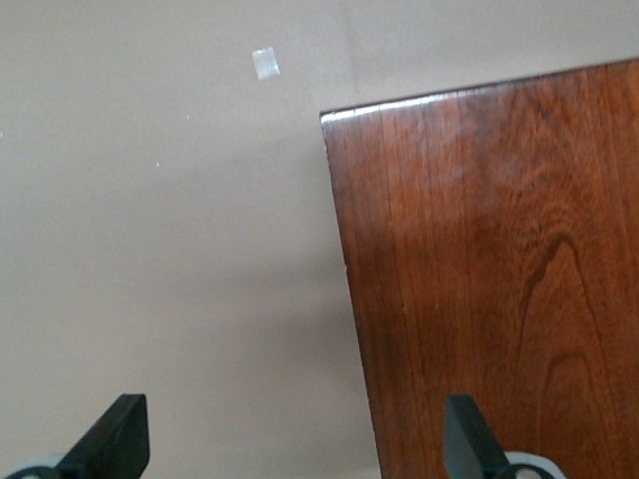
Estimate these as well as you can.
(1) Check which of the spot at pixel (229, 30) and the spot at pixel (193, 439) is farther from the camera.
Solution: The spot at pixel (193, 439) lies farther out.
(2) Check which of the spot at pixel (46, 444) and the spot at pixel (158, 116) is farther from the camera.
Solution: The spot at pixel (46, 444) lies farther out.
(3) Check which of the spot at pixel (149, 242) and the spot at pixel (393, 322) is farther from the camera.
Solution: The spot at pixel (149, 242) lies farther out.
(4) Less than 200 millimetres from the camera: is that where the spot at pixel (215, 181) is? (Y/N)
Solution: N
(5) what is distance between the spot at pixel (193, 439) and the spot at pixel (229, 30)
(Unit: mm)
Solution: Roughly 484 millimetres.
(6) What is the true 3D distance from the spot at pixel (215, 181) to the spot at pixel (46, 444), in mm?
Solution: Somewhere around 400 millimetres.
(7) Find the real distance, not the image one, between the spot at pixel (149, 242) and the spot at pixel (393, 322). (Unit: mm)
Solution: That's roughly 335 millimetres.
